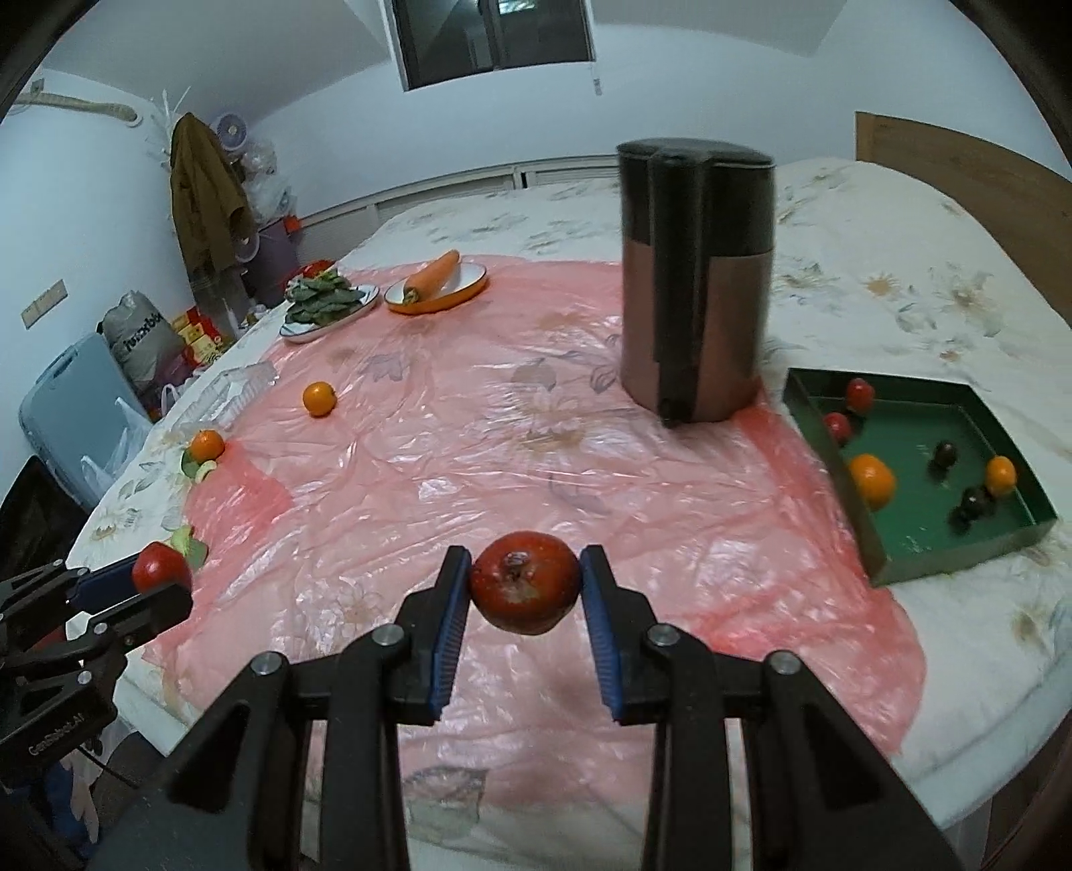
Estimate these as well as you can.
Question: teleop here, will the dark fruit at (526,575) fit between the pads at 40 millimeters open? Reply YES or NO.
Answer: YES

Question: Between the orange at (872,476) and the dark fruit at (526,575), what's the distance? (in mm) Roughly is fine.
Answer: 268 millimeters

